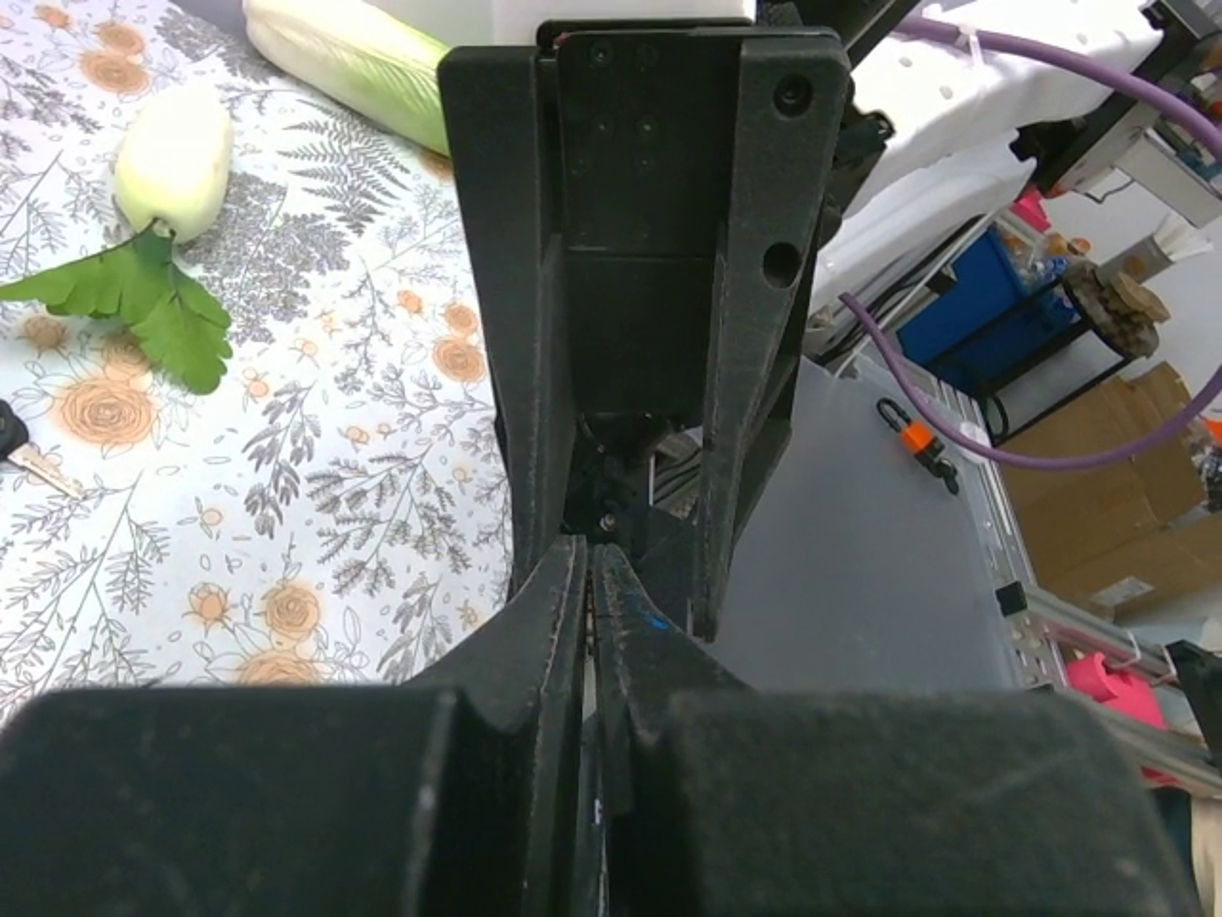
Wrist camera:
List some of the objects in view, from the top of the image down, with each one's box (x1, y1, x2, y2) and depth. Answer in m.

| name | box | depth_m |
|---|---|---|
| white vegetable with leaf | [242, 0, 449, 155] | 0.573 |
| white vegetable with leaf | [0, 86, 233, 394] | 0.430 |
| blue plastic bin | [897, 229, 1081, 395] | 2.397 |
| cardboard box | [1002, 363, 1222, 615] | 1.818 |
| orange black clamp | [876, 397, 960, 495] | 0.796 |

